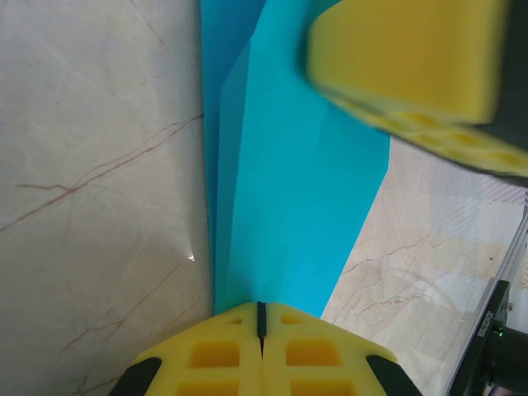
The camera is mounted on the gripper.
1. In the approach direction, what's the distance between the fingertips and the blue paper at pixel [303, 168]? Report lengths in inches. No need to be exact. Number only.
1
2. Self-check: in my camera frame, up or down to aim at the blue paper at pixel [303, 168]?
up
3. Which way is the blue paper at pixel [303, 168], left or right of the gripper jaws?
right
